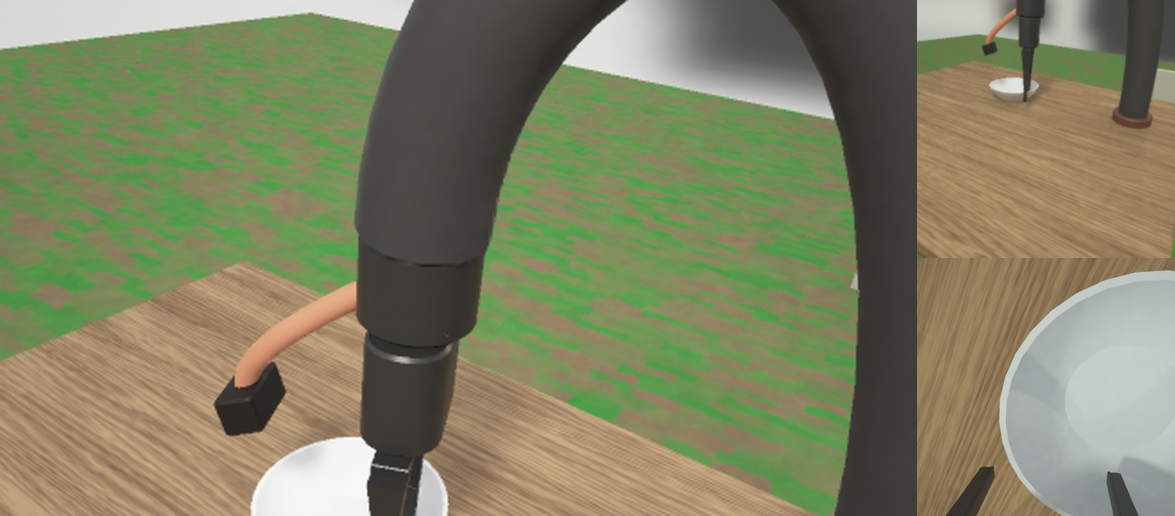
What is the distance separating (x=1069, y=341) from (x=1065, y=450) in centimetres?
6.8

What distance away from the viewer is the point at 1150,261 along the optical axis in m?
0.099

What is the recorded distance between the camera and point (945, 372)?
0.131 metres

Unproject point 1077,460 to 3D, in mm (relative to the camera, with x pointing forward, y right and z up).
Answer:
(127, 21, -47)

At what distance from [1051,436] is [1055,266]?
95 mm

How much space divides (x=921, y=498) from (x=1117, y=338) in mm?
189

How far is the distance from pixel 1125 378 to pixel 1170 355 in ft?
0.088

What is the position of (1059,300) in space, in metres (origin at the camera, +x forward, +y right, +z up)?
(0.110, 0.008, 0.047)

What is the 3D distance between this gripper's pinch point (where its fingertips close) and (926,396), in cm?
9.4

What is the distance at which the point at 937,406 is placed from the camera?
13.9 cm

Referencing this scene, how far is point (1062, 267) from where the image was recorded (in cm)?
10.5

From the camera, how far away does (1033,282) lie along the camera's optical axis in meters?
0.109

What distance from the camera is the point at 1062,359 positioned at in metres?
0.107

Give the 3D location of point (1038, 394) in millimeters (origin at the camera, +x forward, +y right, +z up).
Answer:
(110, -4, -4)

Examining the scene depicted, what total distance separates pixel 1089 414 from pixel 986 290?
9.3 centimetres

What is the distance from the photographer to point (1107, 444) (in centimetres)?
13.0

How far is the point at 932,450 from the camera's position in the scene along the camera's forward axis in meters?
0.151

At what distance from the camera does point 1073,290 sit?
0.353 feet

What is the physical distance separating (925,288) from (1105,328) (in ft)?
0.330
